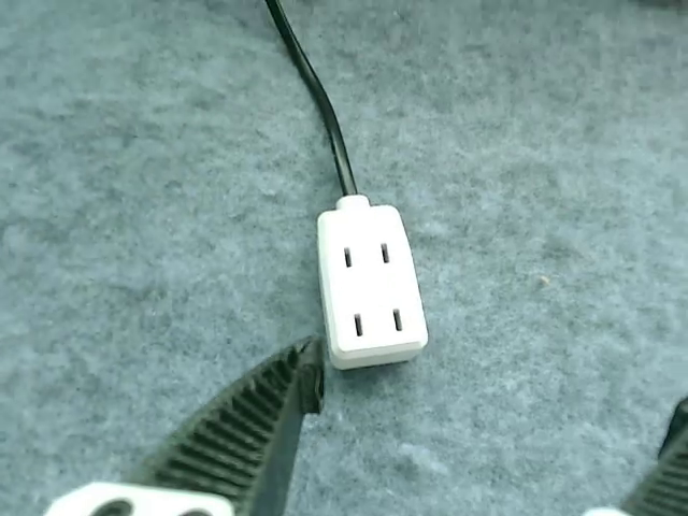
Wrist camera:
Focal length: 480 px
Q1. What's the depth to point (x=598, y=477)?
A1. 15.0 centimetres

Q2. I'd like to know which is nearer the camera: point (x=373, y=74) or point (x=368, y=425).
A2. point (x=368, y=425)

Q3. Relative to point (x=375, y=260), how far back does point (x=621, y=174) sit?
A3. 4.1 centimetres

Q4. Work out how far point (x=450, y=318) is from the camera's viewpoint.
A4. 16.7 centimetres

Q5. How far away from the viewer does point (x=142, y=263) sit?
A5. 16.9 centimetres

